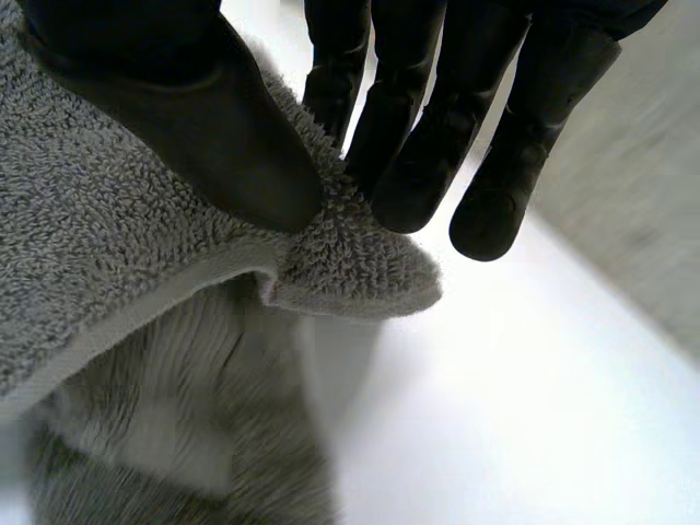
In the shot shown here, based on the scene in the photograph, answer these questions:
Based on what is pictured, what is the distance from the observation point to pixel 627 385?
446 millimetres

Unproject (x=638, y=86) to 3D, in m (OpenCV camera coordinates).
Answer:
(0.359, -0.211, 0.524)

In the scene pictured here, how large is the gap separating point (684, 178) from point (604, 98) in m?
0.14

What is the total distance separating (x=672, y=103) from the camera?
0.51 m

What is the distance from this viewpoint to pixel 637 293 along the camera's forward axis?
0.56m

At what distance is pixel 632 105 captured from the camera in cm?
53.0

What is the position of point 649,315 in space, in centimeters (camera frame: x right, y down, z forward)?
(39.5, 7.4, 55.7)

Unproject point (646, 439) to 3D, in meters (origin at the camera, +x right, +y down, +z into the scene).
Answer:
(0.288, 0.172, 0.408)

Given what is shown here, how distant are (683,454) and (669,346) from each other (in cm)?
16.5

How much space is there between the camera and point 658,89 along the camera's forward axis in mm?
511

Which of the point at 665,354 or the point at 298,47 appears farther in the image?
the point at 298,47

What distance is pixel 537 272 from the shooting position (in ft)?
1.69

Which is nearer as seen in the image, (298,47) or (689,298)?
(689,298)

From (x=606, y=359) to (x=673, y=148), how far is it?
271 mm

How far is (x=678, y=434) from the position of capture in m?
0.43

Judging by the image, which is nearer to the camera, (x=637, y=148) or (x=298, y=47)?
(x=637, y=148)

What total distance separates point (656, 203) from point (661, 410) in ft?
0.82

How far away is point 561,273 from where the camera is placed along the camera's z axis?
1.775 ft

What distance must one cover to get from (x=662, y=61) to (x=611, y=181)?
14.4cm

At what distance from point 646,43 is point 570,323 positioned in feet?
1.15

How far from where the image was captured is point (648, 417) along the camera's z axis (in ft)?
1.40
